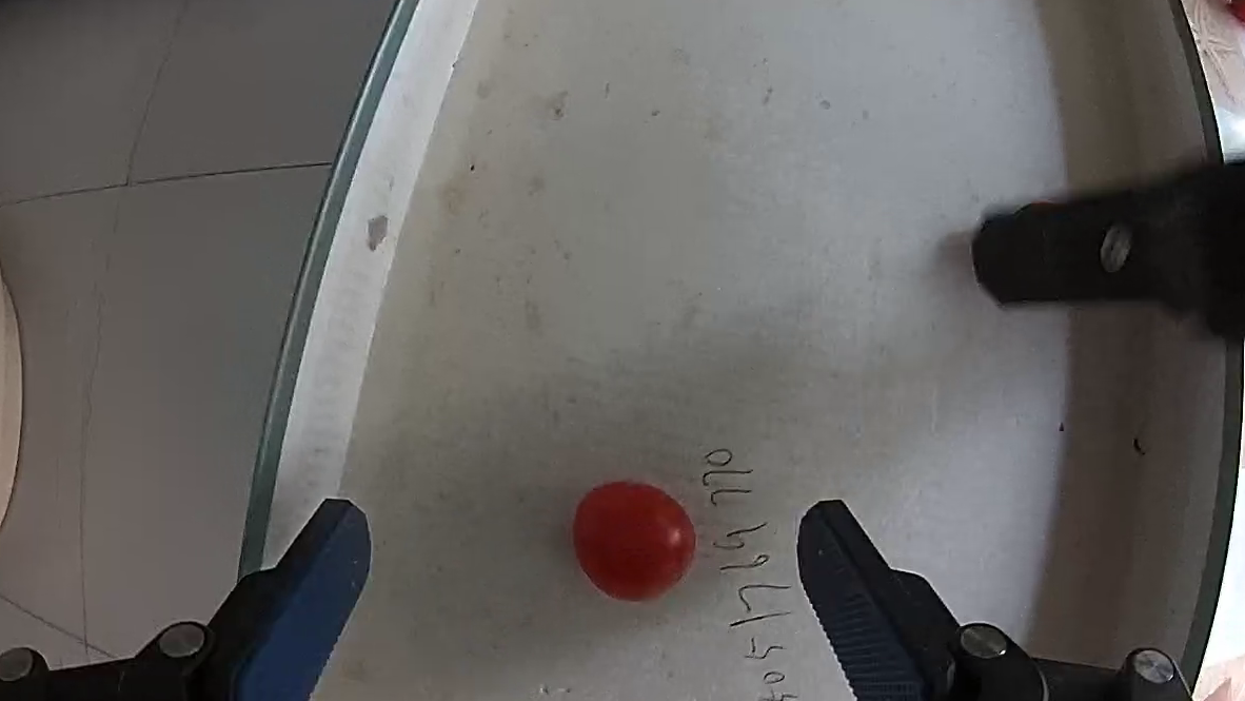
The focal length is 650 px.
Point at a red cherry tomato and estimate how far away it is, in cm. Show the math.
Pixel: (631, 533)
Edges: (573, 541), (695, 541)
Size in pixels = 695 − 573 = 122 px
Real size ≈ 2.3 cm
Distance = focal length × real size ÷ size in pixels = 650 × 2.3 ÷ 122 = 12.3 cm
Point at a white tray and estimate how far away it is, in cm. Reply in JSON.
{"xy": [725, 43], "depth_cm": 15.1}
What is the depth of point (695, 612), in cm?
12.7
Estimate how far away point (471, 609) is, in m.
0.13
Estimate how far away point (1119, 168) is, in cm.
13.5
